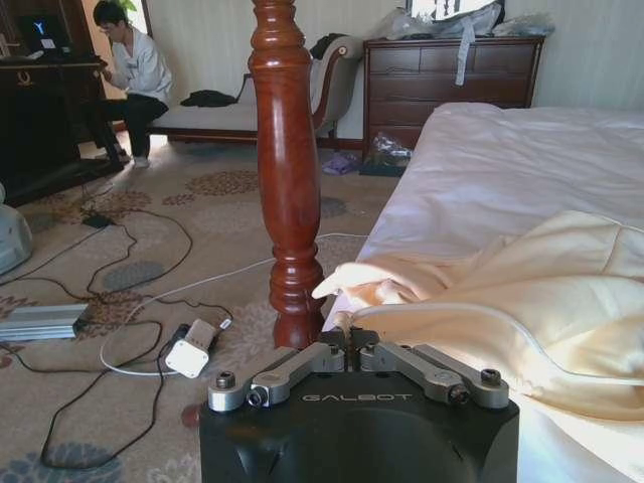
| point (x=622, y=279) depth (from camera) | 24cm |
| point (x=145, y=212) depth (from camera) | 229cm |
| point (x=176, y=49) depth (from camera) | 372cm |
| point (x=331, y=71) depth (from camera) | 272cm |
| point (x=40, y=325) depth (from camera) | 128cm |
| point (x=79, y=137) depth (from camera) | 335cm |
